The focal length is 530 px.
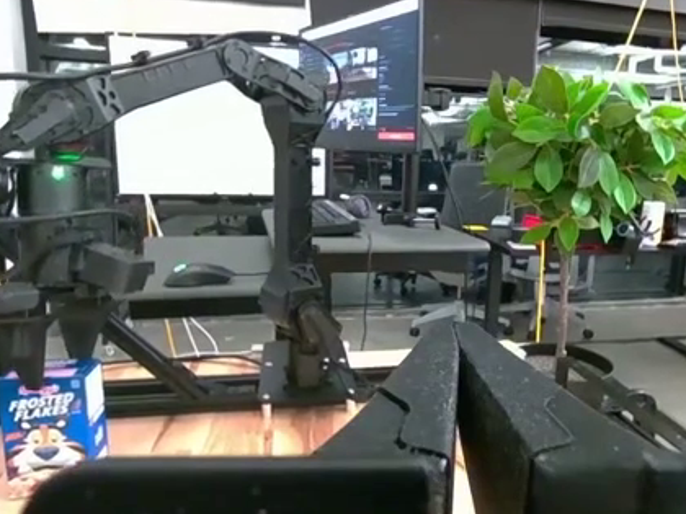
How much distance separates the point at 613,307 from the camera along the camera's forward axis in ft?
13.49

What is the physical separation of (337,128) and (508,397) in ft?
4.37

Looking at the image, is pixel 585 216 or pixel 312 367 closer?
pixel 585 216

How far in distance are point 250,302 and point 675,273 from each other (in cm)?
450.7

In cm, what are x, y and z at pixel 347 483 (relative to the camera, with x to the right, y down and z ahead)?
(0.0, 1.5, 3.5)

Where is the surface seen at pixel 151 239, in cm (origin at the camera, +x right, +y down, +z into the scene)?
(-52.5, -5.0, 154.6)

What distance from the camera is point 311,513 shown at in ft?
0.12

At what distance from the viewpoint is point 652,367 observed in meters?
2.98

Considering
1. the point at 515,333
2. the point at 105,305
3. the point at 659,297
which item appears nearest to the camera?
the point at 105,305

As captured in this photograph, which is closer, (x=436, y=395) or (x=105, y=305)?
(x=436, y=395)

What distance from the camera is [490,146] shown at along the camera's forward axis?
519 millimetres

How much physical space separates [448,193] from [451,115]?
1.726 ft

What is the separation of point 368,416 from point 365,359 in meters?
0.80

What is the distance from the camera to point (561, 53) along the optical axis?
378.8 cm

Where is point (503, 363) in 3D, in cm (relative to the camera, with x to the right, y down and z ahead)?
(2.6, 1.7, 8.2)

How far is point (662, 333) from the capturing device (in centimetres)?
351.8

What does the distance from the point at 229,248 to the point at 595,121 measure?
107.6 centimetres

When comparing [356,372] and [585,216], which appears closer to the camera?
[585,216]

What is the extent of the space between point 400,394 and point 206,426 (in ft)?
2.12

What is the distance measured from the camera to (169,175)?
3.45m

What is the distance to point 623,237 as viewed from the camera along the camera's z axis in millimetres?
2407

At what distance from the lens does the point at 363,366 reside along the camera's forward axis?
0.81m

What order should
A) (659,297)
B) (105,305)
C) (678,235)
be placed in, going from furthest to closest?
(659,297)
(678,235)
(105,305)
